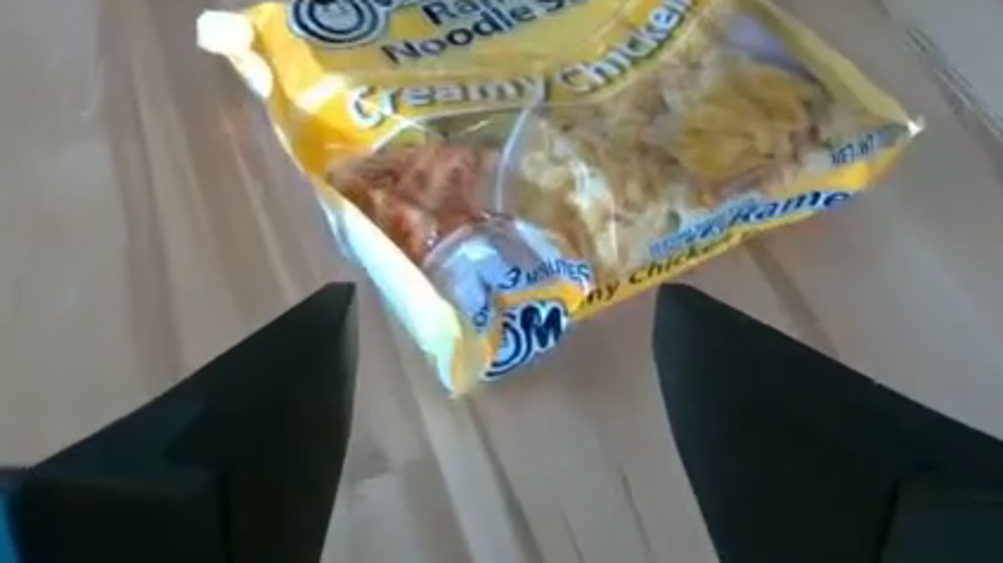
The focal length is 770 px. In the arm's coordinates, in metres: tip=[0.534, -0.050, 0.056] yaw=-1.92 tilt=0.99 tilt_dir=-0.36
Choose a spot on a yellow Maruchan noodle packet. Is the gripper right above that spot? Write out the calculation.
Yellow Maruchan noodle packet: pixel (561, 112)
Going straight down, the gripper lands at: (495, 455)
Offset right in the picture ≈ 0.014 m
Offset up in the picture ≈ 0.060 m
Picture right, in the arm's axes = (cos(yaw), sin(yaw)) = (cos(-1.92), sin(-1.92)) = (-0.342, -0.940)
Picture up, in the arm's axes = (-sin(yaw), cos(yaw)) = (0.940, -0.342)
Move = offset right · picture right + offset up · picture up = 0.014 · (-0.342, -0.940) + 0.060 · (0.940, -0.342) = (0.052, -0.034) m
Target = tip + move = (0.534, -0.050) + (0.052, -0.034) = (0.586, -0.084) m
Distance to move = √(0.052² + (-0.034)²) = 0.062 m
Lined up (within 0.02 m)? 0.062 ≥ 0.02, so no
